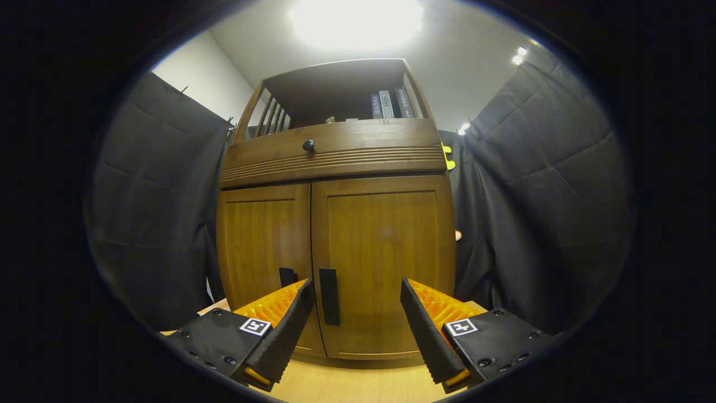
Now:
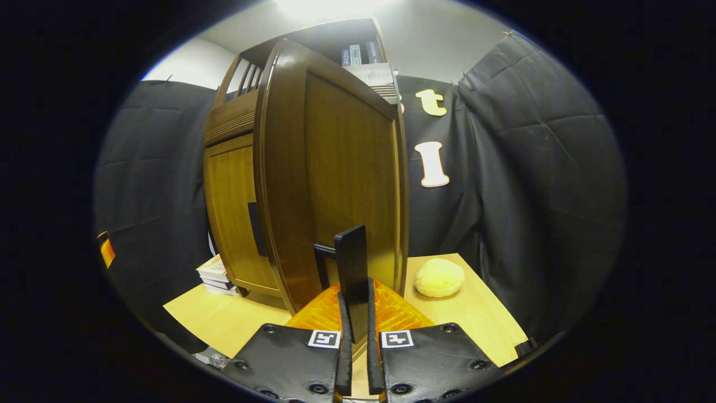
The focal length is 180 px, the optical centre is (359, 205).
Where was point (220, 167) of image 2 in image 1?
[239, 217]
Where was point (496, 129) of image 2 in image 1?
[504, 178]
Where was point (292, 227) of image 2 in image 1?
hidden
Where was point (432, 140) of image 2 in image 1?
hidden
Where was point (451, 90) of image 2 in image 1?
[458, 141]
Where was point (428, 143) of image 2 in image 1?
hidden
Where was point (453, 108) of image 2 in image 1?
[461, 160]
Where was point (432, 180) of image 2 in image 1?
hidden
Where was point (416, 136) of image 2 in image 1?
hidden
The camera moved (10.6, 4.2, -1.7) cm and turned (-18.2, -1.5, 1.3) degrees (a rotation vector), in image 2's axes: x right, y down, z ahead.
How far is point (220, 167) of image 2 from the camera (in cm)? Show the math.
Same point in image 1: (239, 217)
Lens distortion: too large to triangulate
Depth ≈ 37.1 cm
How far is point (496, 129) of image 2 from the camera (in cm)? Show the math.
Same point in image 1: (504, 178)
Lens distortion: too large to triangulate
Depth ≈ 65.4 cm
